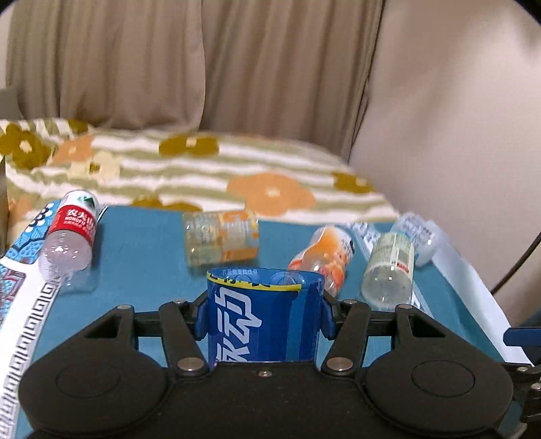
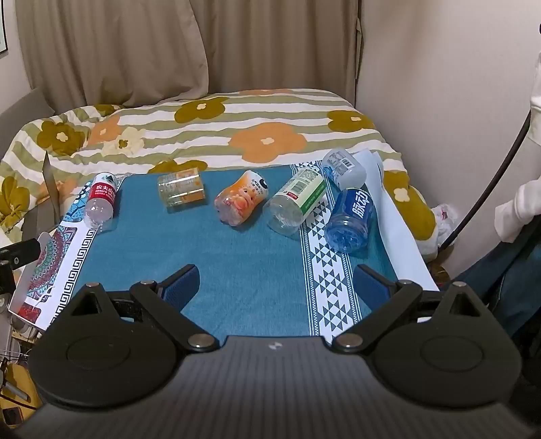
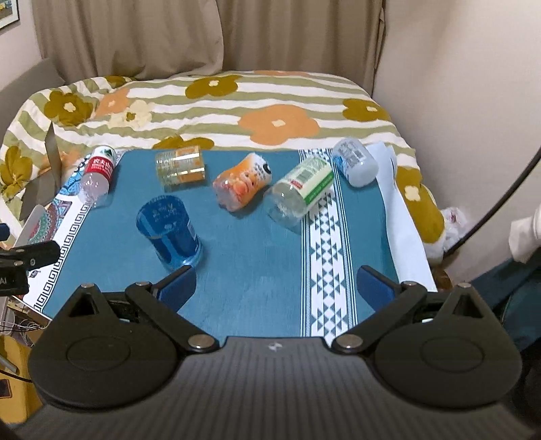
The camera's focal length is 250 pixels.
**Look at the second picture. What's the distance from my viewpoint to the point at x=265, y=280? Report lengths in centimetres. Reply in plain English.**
The point at x=265, y=280 has a depth from the camera of 34.2 cm.

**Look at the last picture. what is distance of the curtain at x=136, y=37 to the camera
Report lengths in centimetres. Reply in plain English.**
The camera sees the curtain at x=136, y=37 at a depth of 112.8 cm.

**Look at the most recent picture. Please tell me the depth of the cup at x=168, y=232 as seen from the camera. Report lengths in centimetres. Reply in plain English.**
From the lens, the cup at x=168, y=232 is about 25.8 cm away.

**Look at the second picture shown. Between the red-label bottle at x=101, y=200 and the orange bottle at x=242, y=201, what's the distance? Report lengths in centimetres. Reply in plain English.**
The distance of the red-label bottle at x=101, y=200 from the orange bottle at x=242, y=201 is about 28.1 cm.

